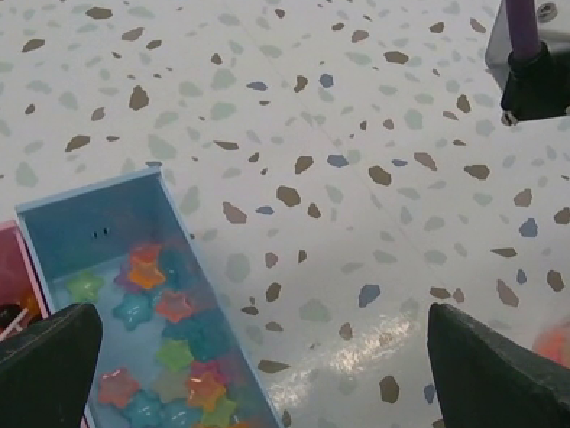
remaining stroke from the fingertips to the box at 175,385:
0.059 m.
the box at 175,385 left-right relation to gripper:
Left.
